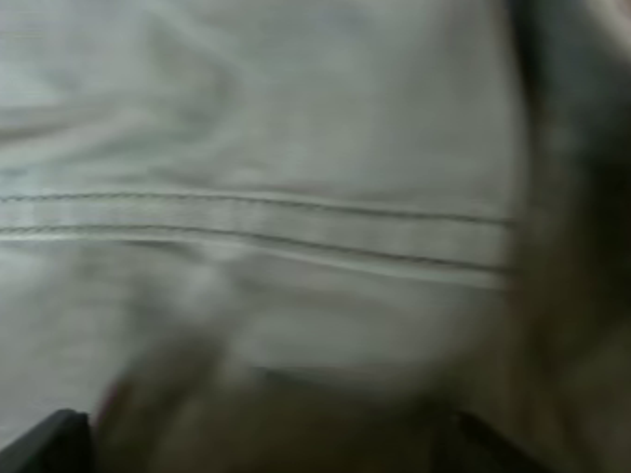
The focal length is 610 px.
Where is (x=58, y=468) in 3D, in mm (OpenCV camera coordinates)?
(-35, 31, 79)

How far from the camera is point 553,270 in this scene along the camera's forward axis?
108 mm

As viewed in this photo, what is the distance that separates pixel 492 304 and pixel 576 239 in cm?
1.8

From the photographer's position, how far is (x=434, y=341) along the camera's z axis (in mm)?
107

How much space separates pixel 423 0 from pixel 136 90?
0.180 ft

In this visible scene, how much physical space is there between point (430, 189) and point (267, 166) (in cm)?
2.9

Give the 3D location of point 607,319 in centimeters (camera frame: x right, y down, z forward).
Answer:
(4.9, 1.4, 10.7)

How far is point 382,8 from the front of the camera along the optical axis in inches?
4.12

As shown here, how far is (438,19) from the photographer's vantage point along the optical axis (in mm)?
103

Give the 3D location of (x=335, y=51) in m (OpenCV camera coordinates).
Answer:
(0.003, -0.033, 0.107)

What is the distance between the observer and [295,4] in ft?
0.35

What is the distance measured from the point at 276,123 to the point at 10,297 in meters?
0.07

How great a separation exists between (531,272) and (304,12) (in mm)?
60

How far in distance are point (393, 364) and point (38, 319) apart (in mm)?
75

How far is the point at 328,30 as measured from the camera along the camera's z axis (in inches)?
4.20

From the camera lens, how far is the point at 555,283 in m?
0.11

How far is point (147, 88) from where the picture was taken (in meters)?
0.11

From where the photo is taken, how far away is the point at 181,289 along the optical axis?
0.381ft
